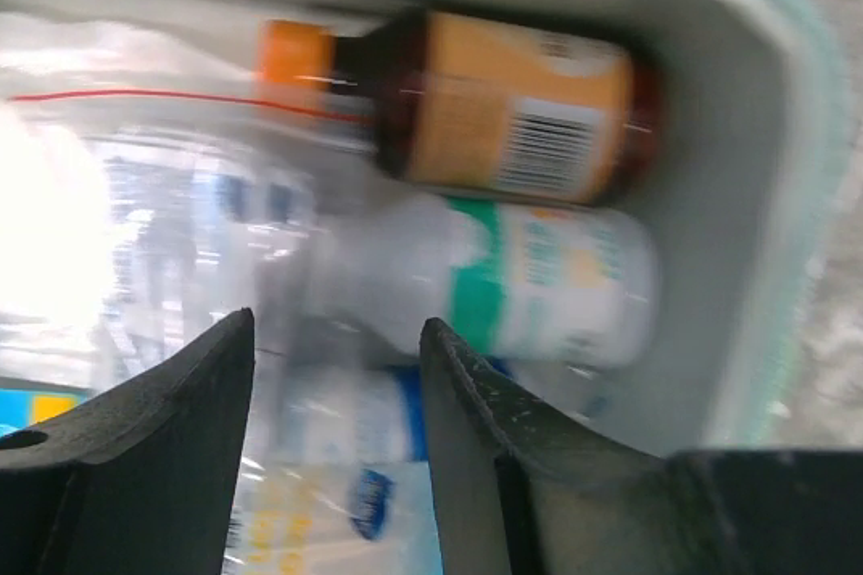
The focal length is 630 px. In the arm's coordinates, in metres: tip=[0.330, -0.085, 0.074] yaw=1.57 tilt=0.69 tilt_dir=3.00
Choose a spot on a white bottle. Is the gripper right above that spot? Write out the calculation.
White bottle: at (536, 282)
Spot straight below the gripper: (331, 304)
Offset right in the picture ≈ 0.052 m
Offset up in the picture ≈ 0.008 m
Picture right, in the arm's axes = (cos(yaw), sin(yaw)) = (cos(1.57), sin(1.57)) = (0.001, 1.000)
Picture up, in the arm's axes = (-sin(yaw), cos(yaw)) = (-1.000, 0.001)
Move = offset right × picture right + offset up × picture up = 0.052 × (0.001, 1.000) + 0.008 × (-1.000, 0.001) = (-0.008, 0.052) m
New position = tip + move = (0.330, -0.085) + (-0.008, 0.052) = (0.322, -0.033) m
Length of the move = √((-0.008)² + 0.052²) = 0.053 m
Lined up (within 0.02 m)? 0.053 ≥ 0.02, so no
